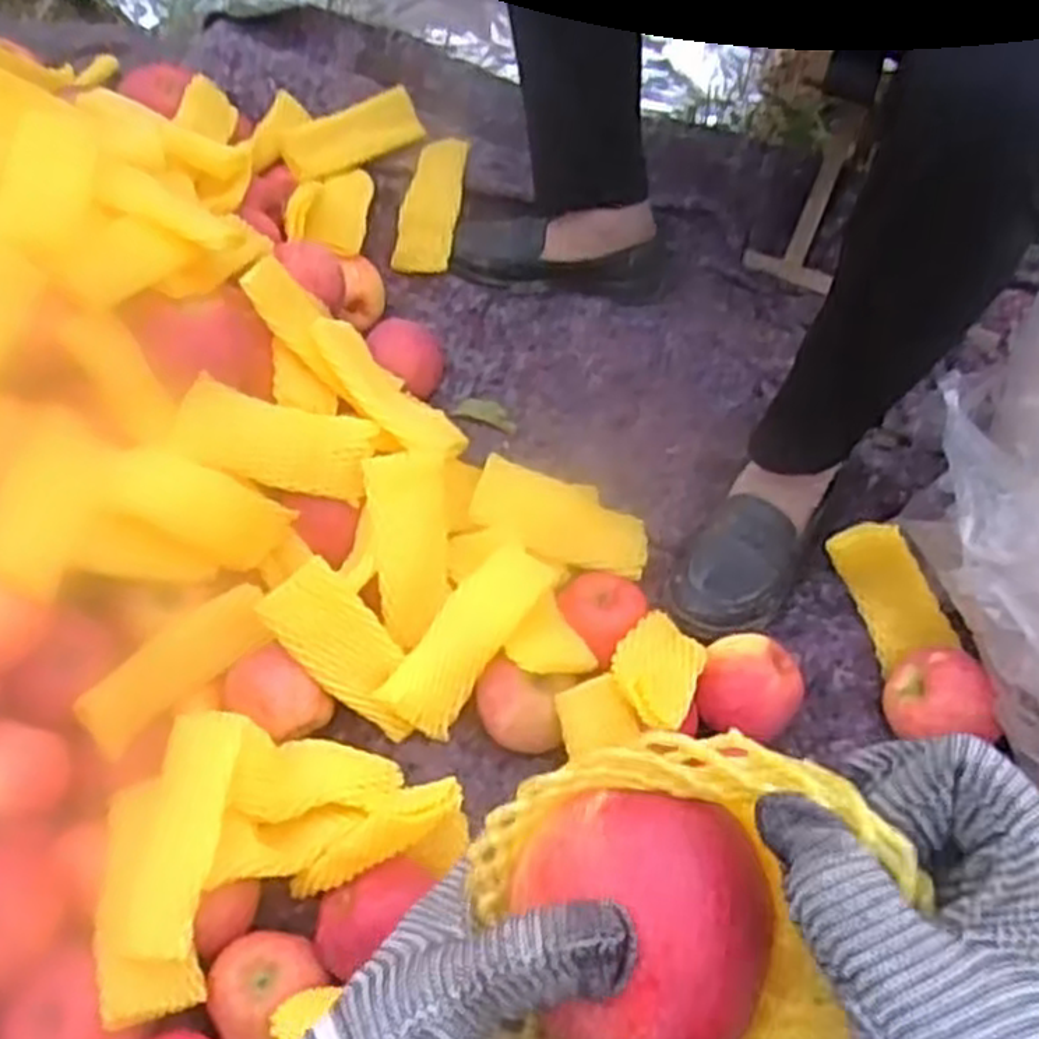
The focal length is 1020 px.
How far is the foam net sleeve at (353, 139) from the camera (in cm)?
111.0
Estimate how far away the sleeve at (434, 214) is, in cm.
109.8
